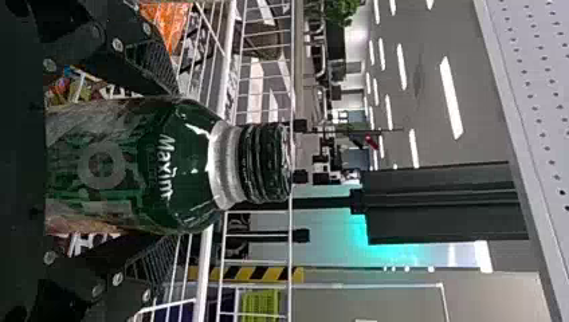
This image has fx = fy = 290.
In camera coordinates, the spot at x=485, y=234 has a depth of 1.20 m.
The spot at x=354, y=282 has a depth from the camera of 1.82 m.
Taking depth into account, the spot at x=409, y=278 and the spot at x=341, y=192 are 0.67 m apart.
